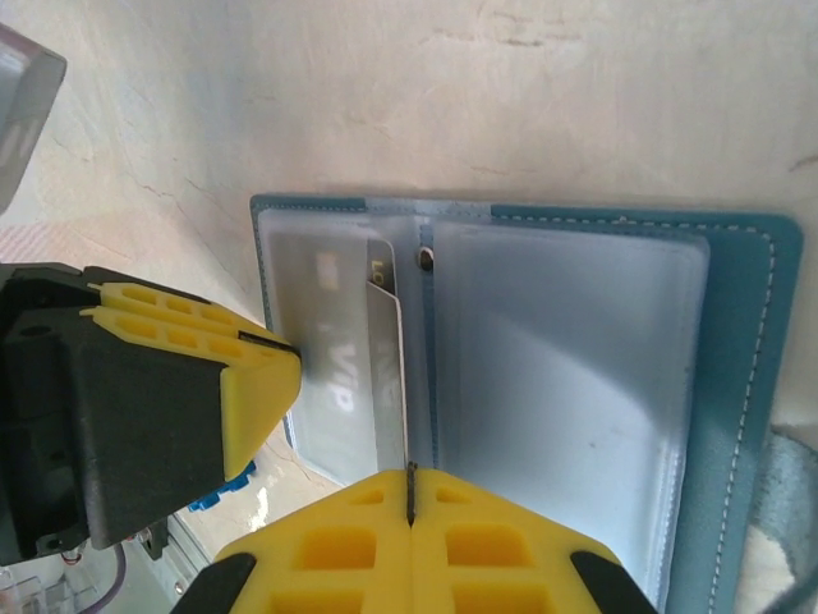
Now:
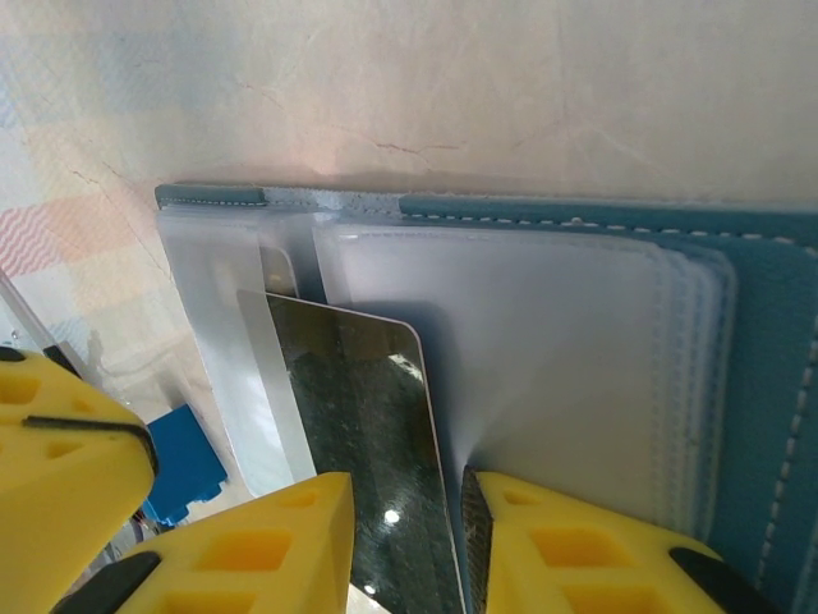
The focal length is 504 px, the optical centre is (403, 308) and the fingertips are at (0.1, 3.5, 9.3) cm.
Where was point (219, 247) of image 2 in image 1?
[326, 240]
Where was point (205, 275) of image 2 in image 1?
[302, 265]
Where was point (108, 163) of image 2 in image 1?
[189, 178]
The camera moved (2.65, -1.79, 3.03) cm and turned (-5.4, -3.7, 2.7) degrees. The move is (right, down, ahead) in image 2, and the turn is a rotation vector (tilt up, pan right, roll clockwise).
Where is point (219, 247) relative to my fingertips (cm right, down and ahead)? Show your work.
In image 1: (326, 240)
Lens distortion: small
Without the rotation = (326, 240) rotated by (5.4, 3.7, -2.7) degrees = (354, 195)
Disparity in x = 354 - 219 = 135 px
Pixels from centre = 354 - 403 = -49 px
Depth = (focal length * move right - pixels from centre * move ahead) / disparity = (504 * 2.65 - (-49) * 3.03) / 135 = (1335.6 - (-148.47)) / 135 = 1484.07 / 135 = 11.0 cm
Right of the camera = (x - centre x) * depth / focal length = (219 - 403) * 11.0 / 504 = -4.0 cm
Down from the camera = (y - centre y) * depth / focal length = (247 - 308) * 11.0 / 504 = -1.3 cm
Offset = (right, down, depth) - fingertips = (-4.0, -1.3, 11.0) - (0.1, 3.5, 9.3) = (-4.1, -4.8, 1.7) cm
Between the fingers? no
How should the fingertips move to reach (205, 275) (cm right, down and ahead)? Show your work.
In image 1: (302, 265)
Lens distortion: small
Without the rotation = (302, 265) rotated by (5.4, 3.7, -2.7) degrees = (331, 221)
Disparity in x = 331 - 205 = 126 px
Pixels from centre = 331 - 403 = -72 px
Depth = (focal length * move right - pixels from centre * move ahead) / disparity = (504 * 2.65 - (-72) * 3.03) / 126 = (1335.6 - (-218.16)) / 126 = 1553.76 / 126 = 12.3 cm
Right of the camera = (x - centre x) * depth / focal length = (205 - 403) * 12.3 / 504 = -4.8 cm
Down from the camera = (y - centre y) * depth / focal length = (275 - 308) * 12.3 / 504 = -0.8 cm
Offset = (right, down, depth) - fingertips = (-4.8, -0.8, 12.3) - (0.1, 3.5, 9.3) = (-4.9, -4.3, 3.0) cm
Between the fingers? no
